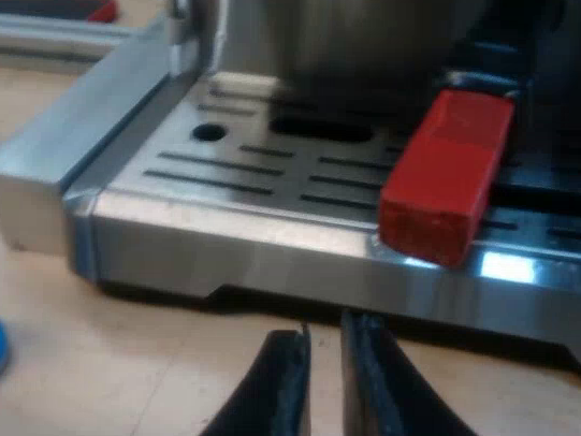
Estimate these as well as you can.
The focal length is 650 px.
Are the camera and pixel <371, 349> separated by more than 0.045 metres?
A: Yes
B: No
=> A
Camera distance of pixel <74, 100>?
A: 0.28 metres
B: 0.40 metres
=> B
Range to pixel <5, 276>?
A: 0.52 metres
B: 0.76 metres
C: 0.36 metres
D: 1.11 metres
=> C
